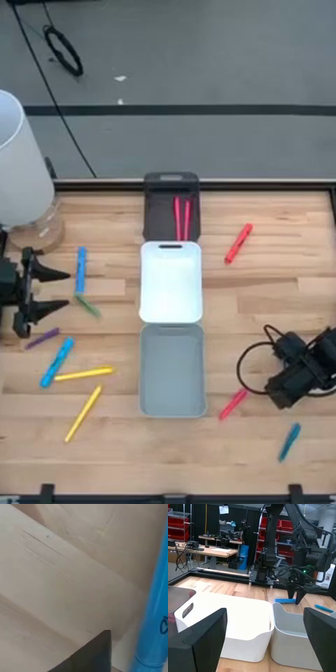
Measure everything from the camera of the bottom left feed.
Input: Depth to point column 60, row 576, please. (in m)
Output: approximately 0.110 meters
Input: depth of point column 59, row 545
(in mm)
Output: approximately 105 millimeters
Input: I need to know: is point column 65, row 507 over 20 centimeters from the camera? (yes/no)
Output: no
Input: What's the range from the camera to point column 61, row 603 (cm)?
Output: approximately 11.5 centimeters
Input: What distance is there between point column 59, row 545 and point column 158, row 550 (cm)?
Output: approximately 4.6 centimeters
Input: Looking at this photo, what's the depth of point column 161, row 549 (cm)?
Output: approximately 8.2 centimeters
